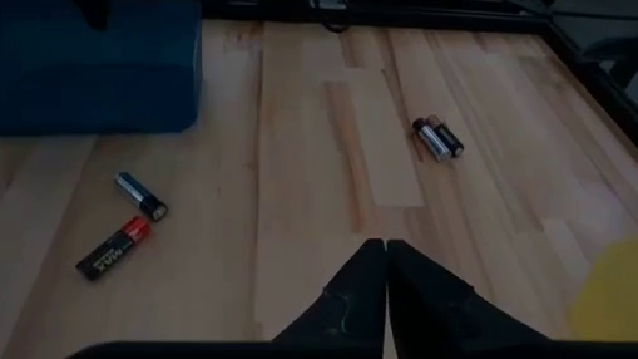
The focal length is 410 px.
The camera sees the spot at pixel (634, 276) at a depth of 24.6 cm.
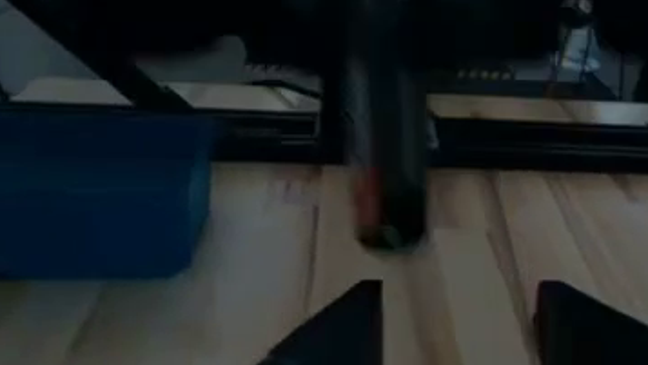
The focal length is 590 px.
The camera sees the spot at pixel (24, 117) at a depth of 48.6 cm.
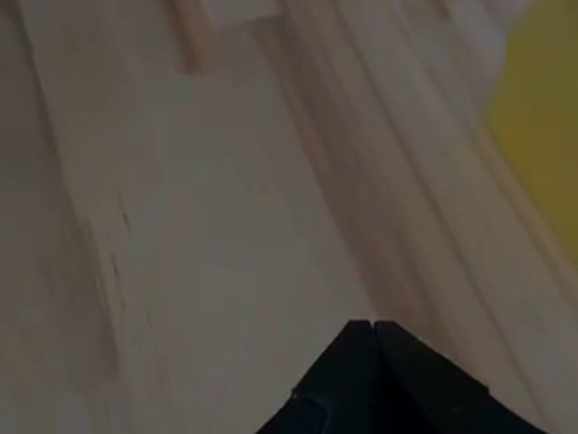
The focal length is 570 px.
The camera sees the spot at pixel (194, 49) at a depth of 31.0 cm.
